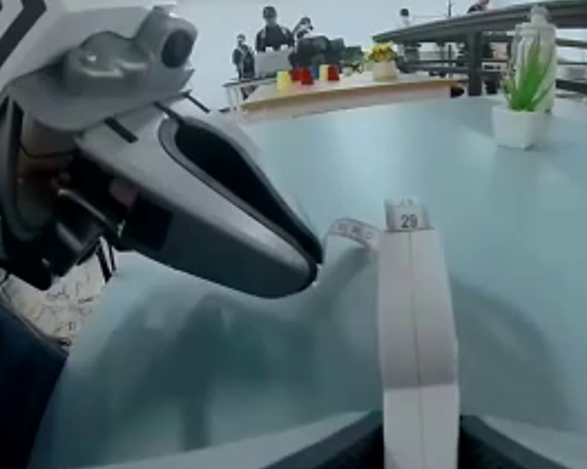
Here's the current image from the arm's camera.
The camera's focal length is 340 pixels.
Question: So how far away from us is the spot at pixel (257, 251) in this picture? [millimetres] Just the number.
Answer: 136

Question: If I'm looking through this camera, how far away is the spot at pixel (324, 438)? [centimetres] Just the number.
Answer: 8.6

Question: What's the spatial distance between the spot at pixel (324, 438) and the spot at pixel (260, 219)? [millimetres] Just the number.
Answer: 89

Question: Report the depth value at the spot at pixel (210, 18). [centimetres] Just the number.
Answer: 552.4

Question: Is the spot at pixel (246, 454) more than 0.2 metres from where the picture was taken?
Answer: no

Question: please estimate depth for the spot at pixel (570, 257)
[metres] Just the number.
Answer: 0.150

